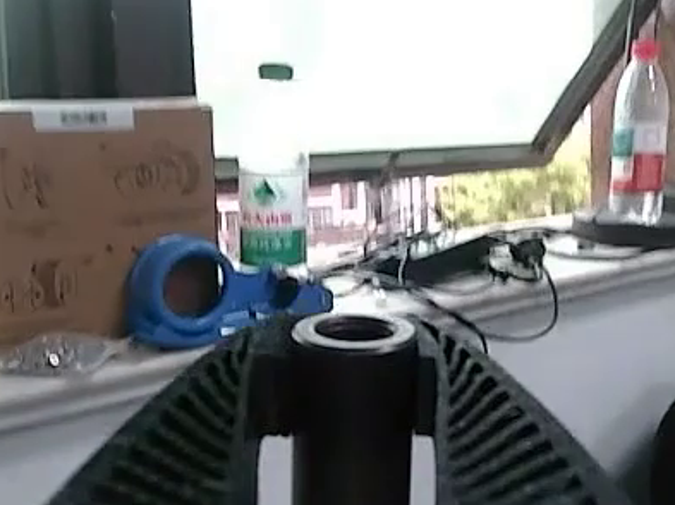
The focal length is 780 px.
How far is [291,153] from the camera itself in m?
0.697

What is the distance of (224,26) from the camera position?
0.862 meters

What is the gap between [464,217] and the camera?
1204mm

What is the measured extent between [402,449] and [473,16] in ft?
3.329

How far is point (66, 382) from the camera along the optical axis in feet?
1.916

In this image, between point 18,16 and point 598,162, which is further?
point 598,162

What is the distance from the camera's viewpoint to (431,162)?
1153 millimetres

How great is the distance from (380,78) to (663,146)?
14.38 inches

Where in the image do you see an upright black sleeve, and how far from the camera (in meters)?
[347,464], 0.126 meters

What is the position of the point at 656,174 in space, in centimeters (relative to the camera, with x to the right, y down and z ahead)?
(36.2, -8.8, 86.8)

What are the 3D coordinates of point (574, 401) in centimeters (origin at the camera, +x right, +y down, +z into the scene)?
(27.0, 16.9, 89.1)

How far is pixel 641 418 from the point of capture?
95.6cm

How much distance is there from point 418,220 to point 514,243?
0.343 metres

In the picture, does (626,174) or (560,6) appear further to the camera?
(560,6)

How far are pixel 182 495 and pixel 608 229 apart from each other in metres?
0.857

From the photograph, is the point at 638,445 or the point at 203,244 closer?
the point at 203,244

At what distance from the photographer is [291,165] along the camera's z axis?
2.280ft

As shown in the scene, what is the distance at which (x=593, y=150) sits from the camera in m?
1.259
